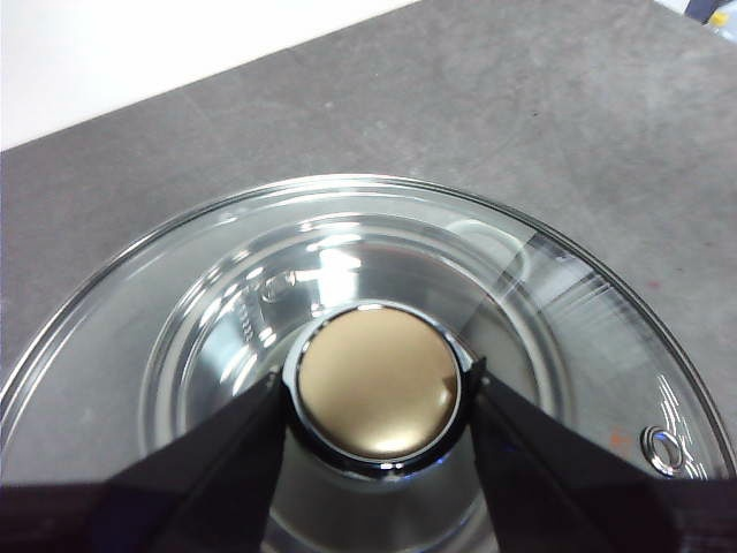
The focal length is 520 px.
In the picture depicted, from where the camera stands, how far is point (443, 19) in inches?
30.67

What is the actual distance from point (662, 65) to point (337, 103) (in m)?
0.449

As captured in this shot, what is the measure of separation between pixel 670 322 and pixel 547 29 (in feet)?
1.622

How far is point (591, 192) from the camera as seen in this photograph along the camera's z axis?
1.882 feet

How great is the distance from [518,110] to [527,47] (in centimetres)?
14.4

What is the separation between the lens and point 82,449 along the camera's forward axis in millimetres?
360

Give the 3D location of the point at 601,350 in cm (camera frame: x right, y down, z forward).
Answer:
(8.5, 2.8, 19.8)

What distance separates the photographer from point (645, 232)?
543 mm

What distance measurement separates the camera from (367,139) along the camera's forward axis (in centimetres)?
61.2

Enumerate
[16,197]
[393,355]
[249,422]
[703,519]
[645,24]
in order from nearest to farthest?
[703,519], [249,422], [393,355], [16,197], [645,24]

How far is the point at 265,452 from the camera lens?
4.20 inches

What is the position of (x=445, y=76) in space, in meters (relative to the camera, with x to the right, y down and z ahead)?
(0.090, -0.265, 0.693)

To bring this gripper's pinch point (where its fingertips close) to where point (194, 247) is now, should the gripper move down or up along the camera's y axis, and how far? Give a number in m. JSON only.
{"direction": "up", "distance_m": 0.039}

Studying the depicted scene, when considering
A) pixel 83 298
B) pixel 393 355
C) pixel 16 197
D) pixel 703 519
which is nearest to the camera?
pixel 703 519

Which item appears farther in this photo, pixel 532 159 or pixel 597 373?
pixel 532 159

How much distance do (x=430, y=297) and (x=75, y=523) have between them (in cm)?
17.0

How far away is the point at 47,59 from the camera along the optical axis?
55.3 centimetres

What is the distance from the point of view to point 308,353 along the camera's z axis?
122 mm

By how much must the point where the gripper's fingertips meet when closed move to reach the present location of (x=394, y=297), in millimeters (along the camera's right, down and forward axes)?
(7, -18, 81)

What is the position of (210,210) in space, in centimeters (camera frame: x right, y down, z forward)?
(-6.8, -2.7, 21.3)

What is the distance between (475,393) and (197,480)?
0.061 metres

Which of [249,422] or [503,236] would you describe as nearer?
[249,422]

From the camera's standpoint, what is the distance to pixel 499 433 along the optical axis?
0.101 meters

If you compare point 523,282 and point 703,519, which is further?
point 523,282

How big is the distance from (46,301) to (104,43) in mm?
295

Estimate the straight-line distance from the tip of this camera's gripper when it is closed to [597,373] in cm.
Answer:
10.2

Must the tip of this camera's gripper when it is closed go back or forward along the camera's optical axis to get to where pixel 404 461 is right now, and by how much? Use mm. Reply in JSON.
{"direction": "back", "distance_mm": 24}
